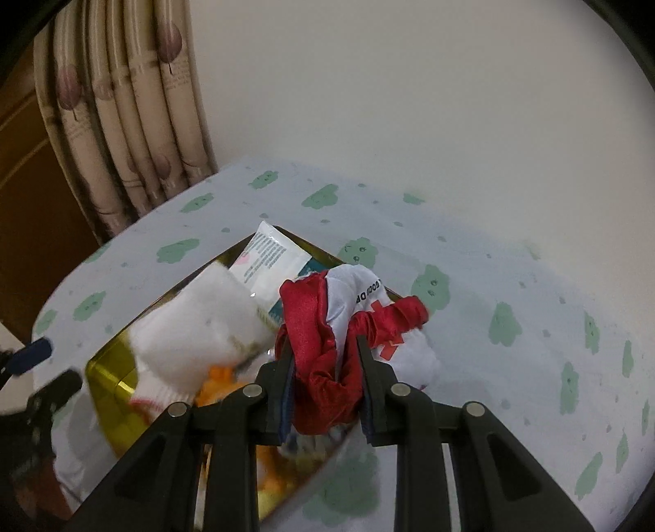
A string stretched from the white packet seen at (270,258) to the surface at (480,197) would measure 299 mm.
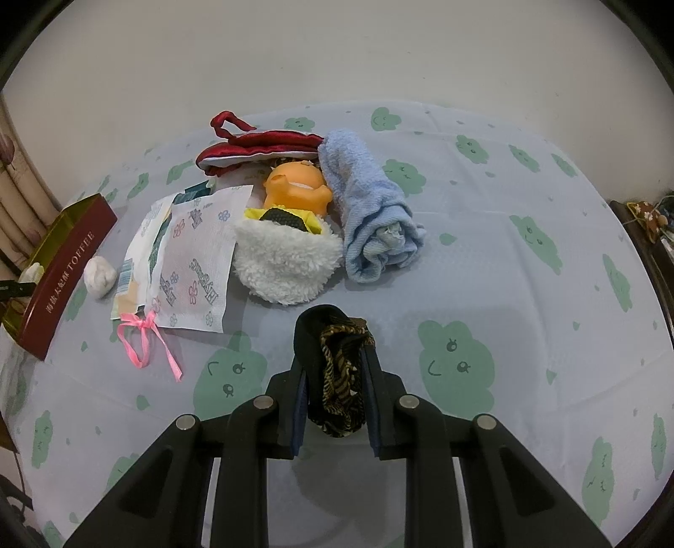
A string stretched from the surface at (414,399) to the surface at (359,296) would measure 89 mm.
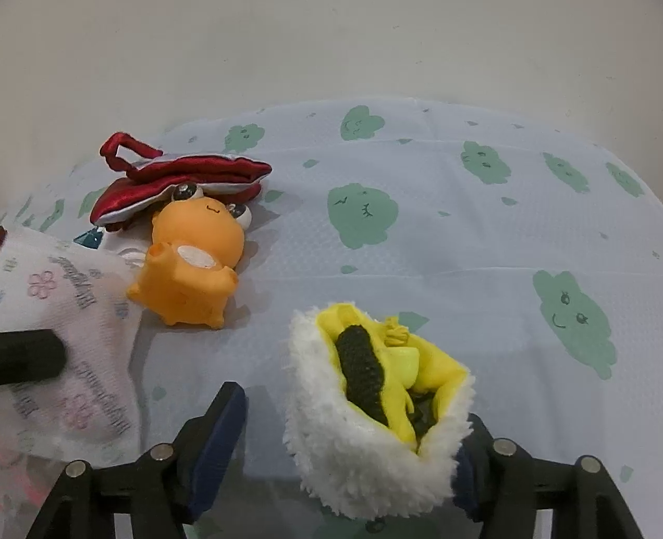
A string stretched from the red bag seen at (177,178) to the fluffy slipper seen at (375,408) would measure 149 mm.
